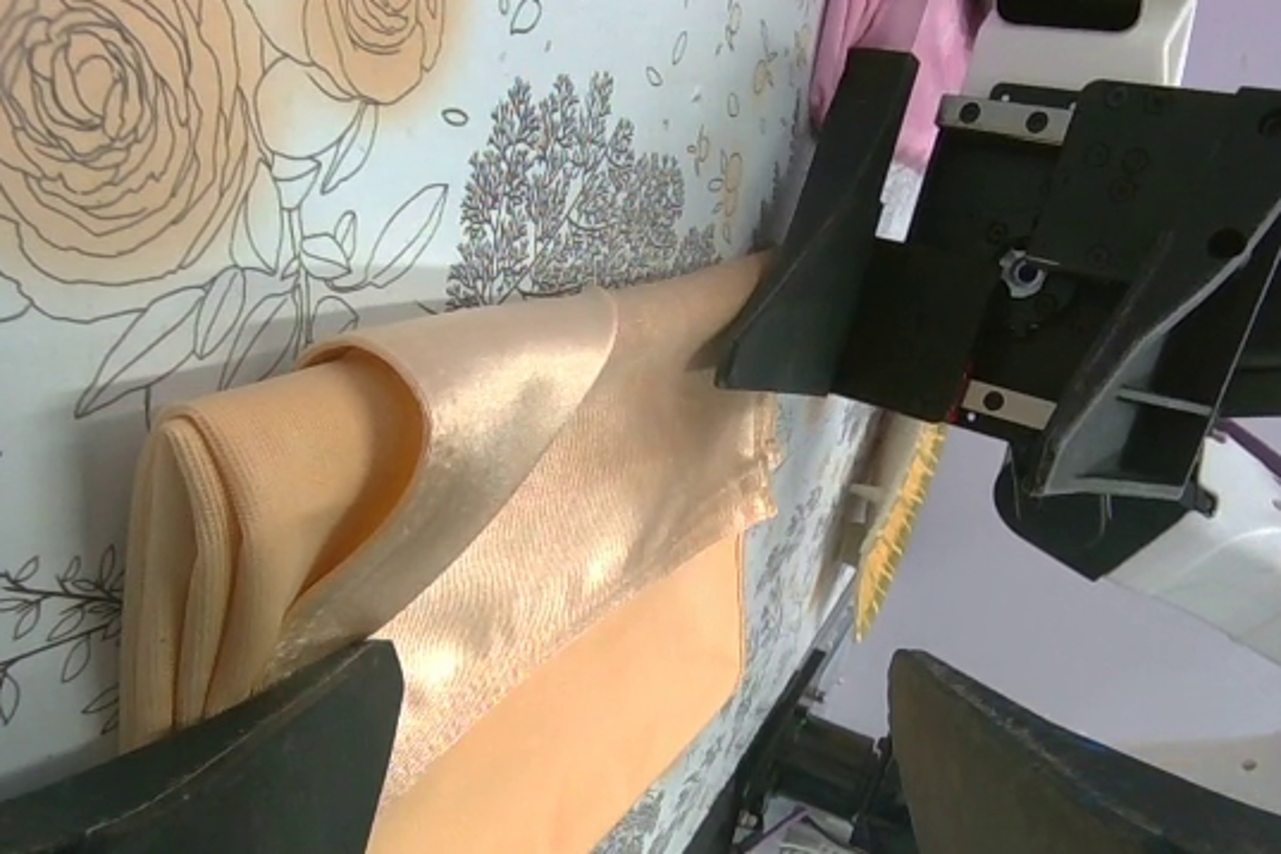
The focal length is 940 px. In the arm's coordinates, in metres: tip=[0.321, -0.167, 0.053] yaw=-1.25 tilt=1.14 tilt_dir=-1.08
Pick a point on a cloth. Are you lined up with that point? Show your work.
Cloth: at (919, 13)
Spot straight below the gripper: (455, 600)
Gap right in the image ≈ 0.241 m
Gap up in the image ≈ 0.049 m
Image right, in the arm's axes = (cos(yaw), sin(yaw)) = (cos(-1.25), sin(-1.25)) = (0.315, -0.949)
Image up, in the arm's axes = (-sin(yaw), cos(yaw)) = (0.949, 0.315)
Move = gap right × image right + gap up × image up = 0.241 × (0.315, -0.949) + 0.049 × (0.949, 0.315) = (0.122, -0.213) m
Target = tip + move = (0.321, -0.167) + (0.122, -0.213) = (0.443, -0.380) m
Length of the move = √(0.122² + (-0.213)²) = 0.245 m
Lined up (within 0.02 m)? 0.245 ≥ 0.02, so no
